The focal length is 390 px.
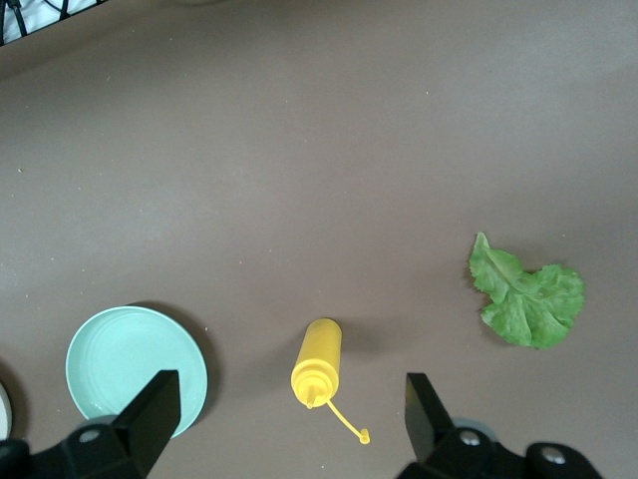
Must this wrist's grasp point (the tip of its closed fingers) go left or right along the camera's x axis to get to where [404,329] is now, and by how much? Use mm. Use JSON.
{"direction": "right", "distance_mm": 120}

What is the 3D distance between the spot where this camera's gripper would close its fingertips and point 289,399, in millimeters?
403

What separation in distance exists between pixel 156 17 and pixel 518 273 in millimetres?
552

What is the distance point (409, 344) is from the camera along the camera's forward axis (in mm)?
510

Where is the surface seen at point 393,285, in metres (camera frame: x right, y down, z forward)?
(0.093, 0.058, 0.501)

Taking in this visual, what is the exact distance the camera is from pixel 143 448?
0.119m

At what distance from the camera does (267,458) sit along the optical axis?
54.7 centimetres

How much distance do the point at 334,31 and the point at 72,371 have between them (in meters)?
0.569

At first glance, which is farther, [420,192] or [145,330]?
[145,330]

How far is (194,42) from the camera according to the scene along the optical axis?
1.575 ft

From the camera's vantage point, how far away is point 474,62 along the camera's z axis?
0.458 metres

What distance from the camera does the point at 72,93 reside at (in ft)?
1.644

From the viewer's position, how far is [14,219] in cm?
53.0

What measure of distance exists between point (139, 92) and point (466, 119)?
0.414 metres

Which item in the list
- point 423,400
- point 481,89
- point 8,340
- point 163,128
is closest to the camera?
point 423,400

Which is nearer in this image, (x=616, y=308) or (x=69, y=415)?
(x=616, y=308)

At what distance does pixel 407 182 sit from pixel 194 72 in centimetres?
30.1

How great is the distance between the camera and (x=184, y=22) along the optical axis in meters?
0.478

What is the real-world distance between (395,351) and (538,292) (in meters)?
0.196

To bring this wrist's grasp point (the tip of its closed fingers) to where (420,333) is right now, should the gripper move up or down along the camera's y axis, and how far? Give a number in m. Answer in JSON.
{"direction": "down", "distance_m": 0.062}

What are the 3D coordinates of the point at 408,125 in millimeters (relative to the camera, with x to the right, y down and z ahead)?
(106, -142, 473)

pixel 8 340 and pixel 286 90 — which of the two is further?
pixel 8 340

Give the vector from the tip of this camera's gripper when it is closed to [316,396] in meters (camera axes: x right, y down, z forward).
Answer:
(0.006, 0.088, 0.201)

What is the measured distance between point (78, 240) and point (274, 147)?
30.2cm

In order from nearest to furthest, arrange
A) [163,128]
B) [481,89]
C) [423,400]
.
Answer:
1. [423,400]
2. [481,89]
3. [163,128]

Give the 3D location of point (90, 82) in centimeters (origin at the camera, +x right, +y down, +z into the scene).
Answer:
(-30.1, -20.7, 49.7)

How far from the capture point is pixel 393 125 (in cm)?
47.4
